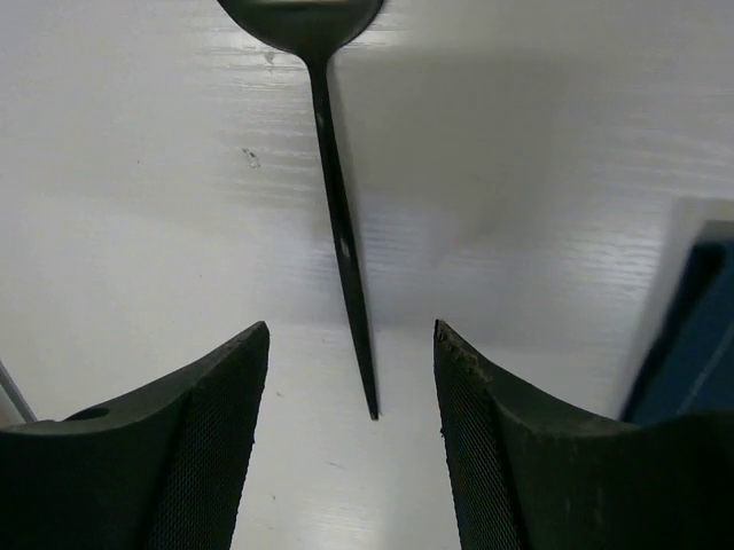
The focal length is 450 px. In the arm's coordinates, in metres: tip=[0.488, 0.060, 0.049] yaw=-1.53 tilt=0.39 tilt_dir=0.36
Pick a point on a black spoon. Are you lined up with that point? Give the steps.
Black spoon: at (310, 29)
Spot straight below the gripper: (361, 285)
Gap right in the picture ≈ -0.013 m
Gap up in the picture ≈ 0.088 m
Picture right, in the arm's axes = (cos(yaw), sin(yaw)) = (cos(-1.53), sin(-1.53)) = (0.041, -0.999)
Picture up, in the arm's axes = (-sin(yaw), cos(yaw)) = (0.999, 0.041)
Move = gap right · picture right + gap up · picture up = -0.013 · (0.041, -0.999) + 0.088 · (0.999, 0.041) = (0.087, 0.017) m
New position = tip + move = (0.488, 0.060) + (0.087, 0.017) = (0.575, 0.077) m
Length of the move = √(0.087² + 0.017²) = 0.089 m
Lined up (within 0.02 m)? 0.089 ≥ 0.02, so no
